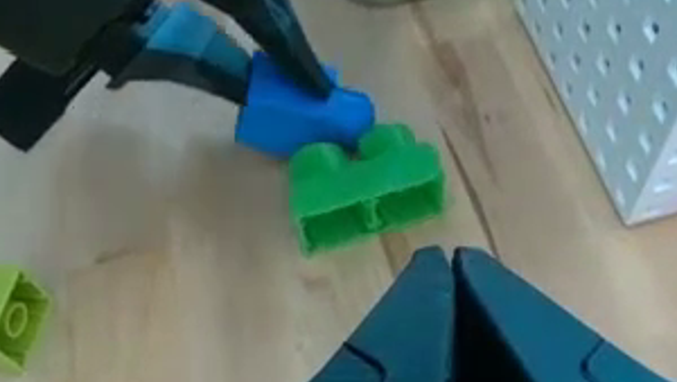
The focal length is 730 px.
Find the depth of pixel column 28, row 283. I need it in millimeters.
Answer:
300 millimeters
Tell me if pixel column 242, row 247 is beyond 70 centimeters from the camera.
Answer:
no
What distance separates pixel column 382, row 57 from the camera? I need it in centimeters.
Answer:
37.5 centimeters
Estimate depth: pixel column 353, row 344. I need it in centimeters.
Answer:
7.5 centimeters
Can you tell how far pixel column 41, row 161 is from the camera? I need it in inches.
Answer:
14.1 inches
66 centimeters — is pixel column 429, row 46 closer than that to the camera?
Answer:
yes
